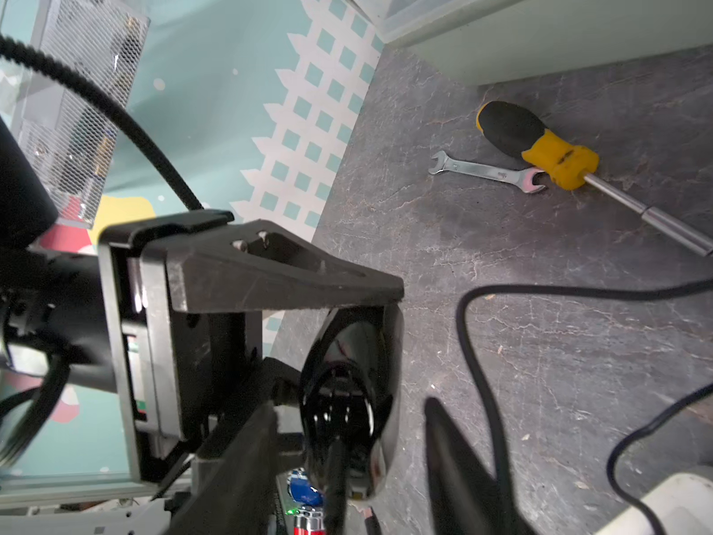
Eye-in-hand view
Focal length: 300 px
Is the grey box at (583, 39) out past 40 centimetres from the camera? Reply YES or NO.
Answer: NO.
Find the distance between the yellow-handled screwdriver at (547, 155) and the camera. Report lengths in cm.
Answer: 21.1 centimetres.
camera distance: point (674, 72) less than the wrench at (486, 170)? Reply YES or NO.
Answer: YES.
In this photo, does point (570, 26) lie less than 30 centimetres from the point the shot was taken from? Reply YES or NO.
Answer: YES.
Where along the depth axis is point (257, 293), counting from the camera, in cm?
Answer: 10.3 centimetres.
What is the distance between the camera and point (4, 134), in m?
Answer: 0.108 metres.
